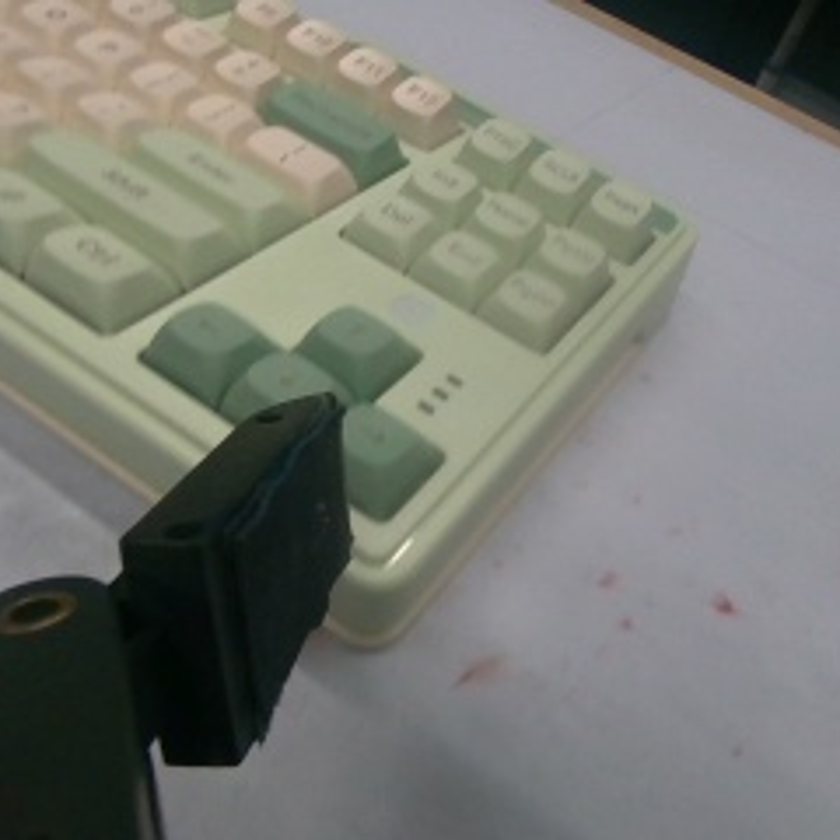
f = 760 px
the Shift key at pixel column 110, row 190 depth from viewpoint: 15.6 centimetres
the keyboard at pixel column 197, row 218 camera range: 15.7 centimetres
